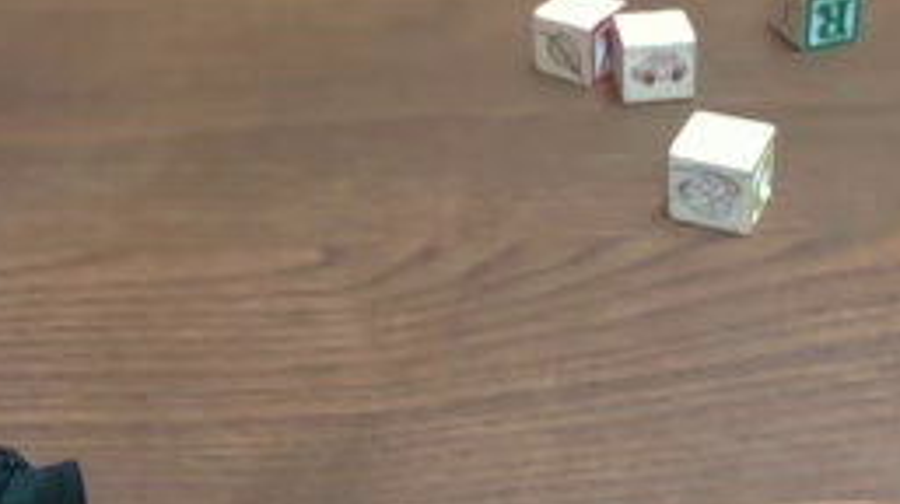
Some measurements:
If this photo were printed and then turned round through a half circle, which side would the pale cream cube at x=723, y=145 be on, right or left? Left
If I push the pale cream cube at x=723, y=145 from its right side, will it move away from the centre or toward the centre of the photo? Toward the centre
